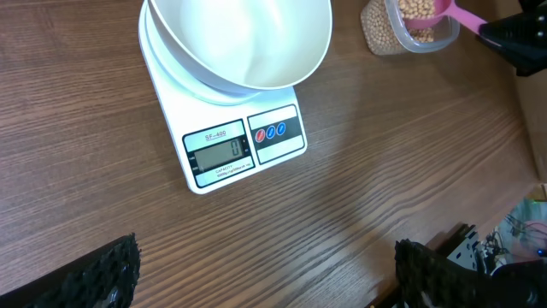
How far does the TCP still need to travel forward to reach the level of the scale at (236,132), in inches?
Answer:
8 inches or so.
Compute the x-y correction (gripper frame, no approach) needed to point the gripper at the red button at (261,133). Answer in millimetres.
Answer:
Move the gripper 14 millimetres to the left and 42 millimetres down.
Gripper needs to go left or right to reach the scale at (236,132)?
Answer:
For the scale at (236,132), it's left.
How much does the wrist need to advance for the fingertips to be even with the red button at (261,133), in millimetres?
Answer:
215 millimetres.
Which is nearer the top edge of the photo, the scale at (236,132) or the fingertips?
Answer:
The scale at (236,132) is closer to the top edge than the fingertips.
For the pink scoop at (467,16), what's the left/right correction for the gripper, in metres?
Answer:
From here, 0.26 metres to the right.
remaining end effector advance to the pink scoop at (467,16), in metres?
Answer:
The pink scoop at (467,16) is 0.34 metres ahead.
